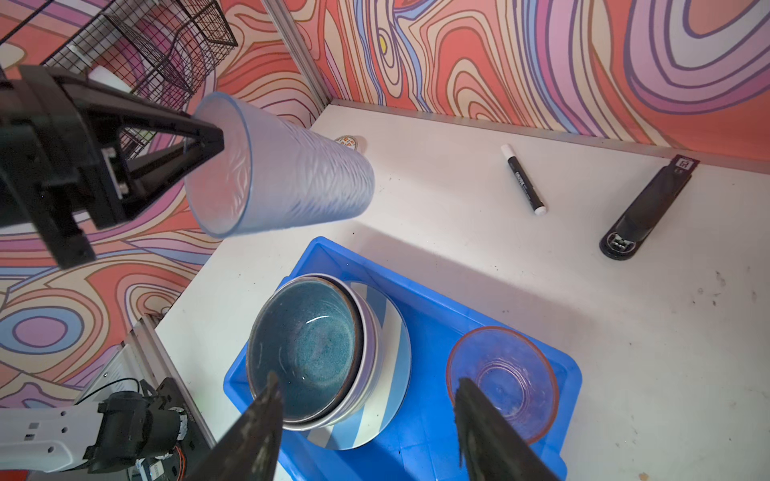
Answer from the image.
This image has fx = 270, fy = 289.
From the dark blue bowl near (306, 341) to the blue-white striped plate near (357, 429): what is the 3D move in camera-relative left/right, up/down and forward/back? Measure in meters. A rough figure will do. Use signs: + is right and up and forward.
[+0.07, -0.10, -0.02]
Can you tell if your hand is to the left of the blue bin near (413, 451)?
yes
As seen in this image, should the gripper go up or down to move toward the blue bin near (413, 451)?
down
